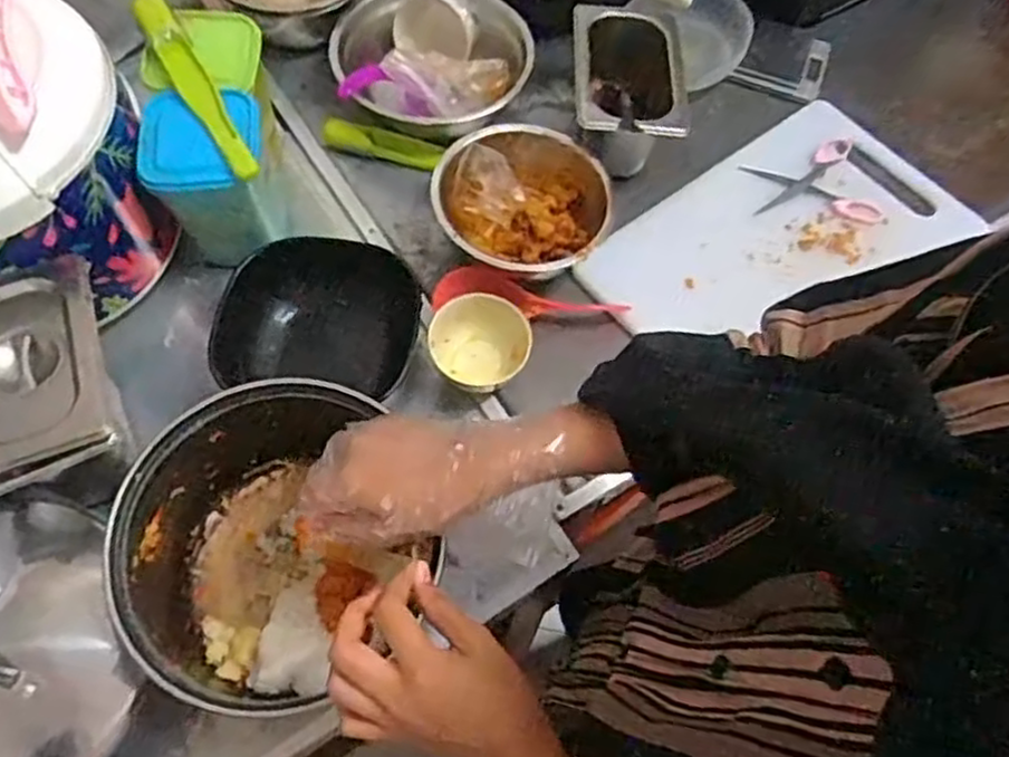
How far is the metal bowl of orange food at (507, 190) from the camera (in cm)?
78.6
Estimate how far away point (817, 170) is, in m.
0.88
